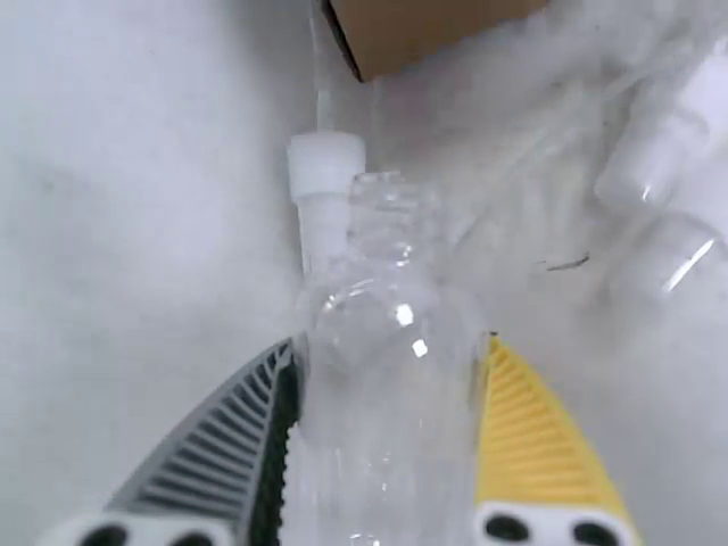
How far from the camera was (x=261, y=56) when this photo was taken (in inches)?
6.58

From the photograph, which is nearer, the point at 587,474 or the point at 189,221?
the point at 587,474

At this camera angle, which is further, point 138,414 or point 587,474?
point 138,414

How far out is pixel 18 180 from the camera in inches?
7.06

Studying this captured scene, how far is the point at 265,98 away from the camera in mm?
168

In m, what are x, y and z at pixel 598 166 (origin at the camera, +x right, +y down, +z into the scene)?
(0.070, -0.033, 0.155)

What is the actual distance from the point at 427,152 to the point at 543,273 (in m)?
0.052

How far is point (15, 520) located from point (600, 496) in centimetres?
19.8

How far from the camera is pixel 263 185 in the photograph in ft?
0.553

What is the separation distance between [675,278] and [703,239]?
1.4 cm

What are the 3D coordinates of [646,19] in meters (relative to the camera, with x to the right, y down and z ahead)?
(0.083, -0.076, 0.152)

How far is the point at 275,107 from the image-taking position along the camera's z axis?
16.7 cm

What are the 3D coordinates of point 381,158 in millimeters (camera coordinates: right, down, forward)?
(5, -37, 163)

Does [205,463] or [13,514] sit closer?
[205,463]

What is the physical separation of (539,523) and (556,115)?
118 mm

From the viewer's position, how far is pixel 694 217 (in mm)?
152

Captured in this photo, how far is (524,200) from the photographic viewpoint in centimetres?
15.8

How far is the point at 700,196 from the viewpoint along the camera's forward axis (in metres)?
0.152

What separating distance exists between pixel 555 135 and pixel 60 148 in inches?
6.45

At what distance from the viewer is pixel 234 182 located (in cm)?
17.0

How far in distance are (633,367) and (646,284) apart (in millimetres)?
25
